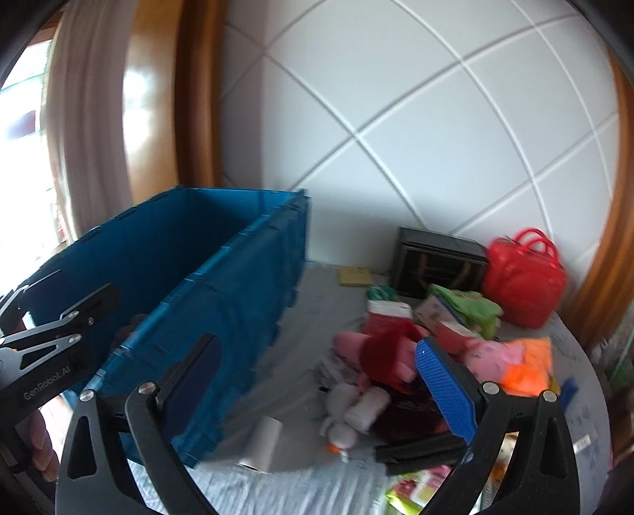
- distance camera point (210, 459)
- 29.7 centimeters.
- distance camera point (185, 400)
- 7.1 centimeters.
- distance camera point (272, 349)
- 52.7 centimeters.
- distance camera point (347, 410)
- 35.8 centimeters.
